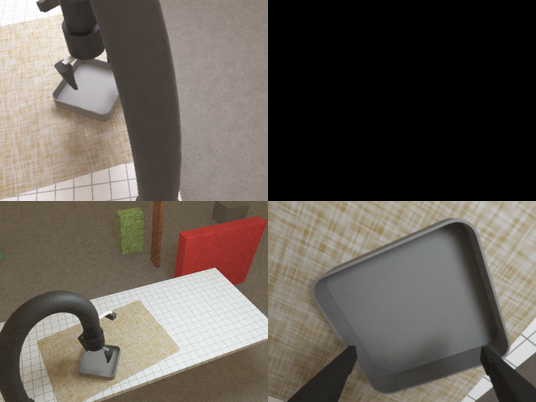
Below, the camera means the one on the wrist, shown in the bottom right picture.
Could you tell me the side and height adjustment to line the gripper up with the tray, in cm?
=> I'd say 0.2 centimetres left and 1.2 centimetres up.
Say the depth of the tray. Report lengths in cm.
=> That's 21.5 centimetres.
